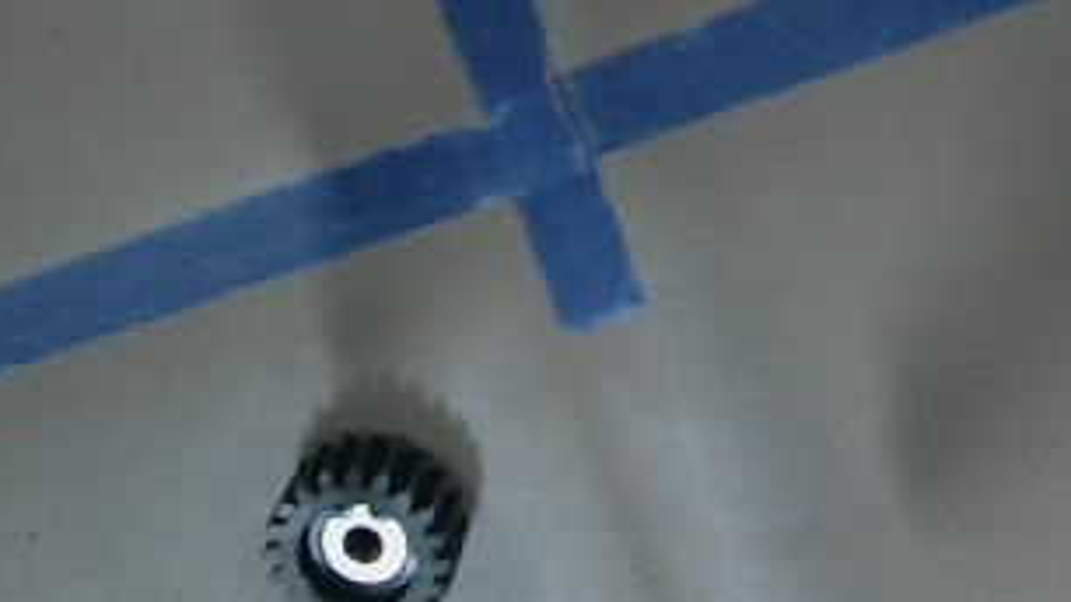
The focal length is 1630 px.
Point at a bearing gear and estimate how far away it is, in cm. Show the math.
Pixel: (365, 526)
Edges: (288, 490), (448, 576)
Size in the image = √((448 - 288)² + (576 - 490)²) = 182 px
Actual size ≈ 2.1 cm
Distance = focal length · actual size / size in the image = 1630 · 2.1 / 182 = 18.8 cm
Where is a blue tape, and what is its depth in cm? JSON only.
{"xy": [582, 281], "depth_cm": 18.0}
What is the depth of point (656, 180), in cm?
17.6
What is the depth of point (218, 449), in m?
0.193
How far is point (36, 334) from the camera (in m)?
0.194
